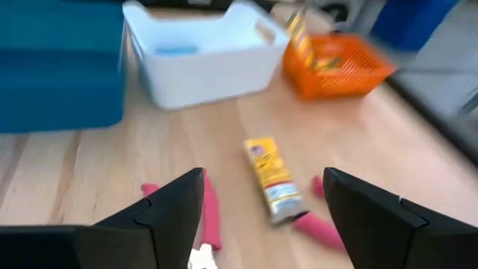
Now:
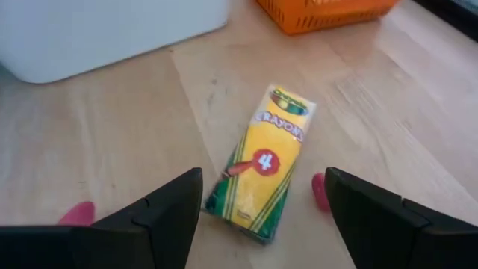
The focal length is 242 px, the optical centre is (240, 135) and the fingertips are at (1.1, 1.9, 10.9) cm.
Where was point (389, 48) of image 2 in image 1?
[365, 116]
